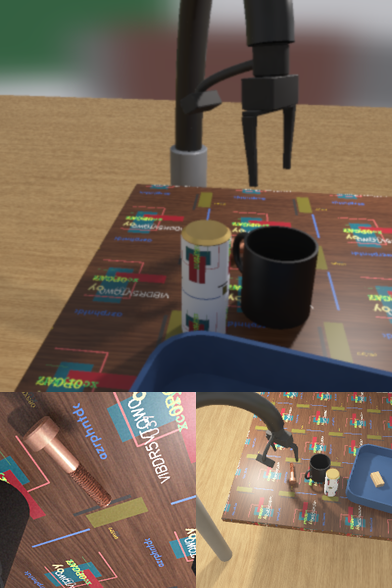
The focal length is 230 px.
**Give the depth of the bolt at (64, 458) relative to the camera. (Unit: meters) A rough figure will do. Number only.**
0.20

**Can you tell how far the point at (9, 529) is from the camera? (Unit: meters) A rough figure will do. Number only.**
0.22

**I wonder if the point at (179, 472) is further away from the camera than the point at (106, 523).**
no

**Looking at this photo, what's the depth of the point at (176, 542)? (Unit: meters) A rough figure will do. Number only.**
0.30

**How far does the point at (56, 546) lie from the point of view of this shot? (Unit: meters) A rough figure will do. Number only.**
0.31

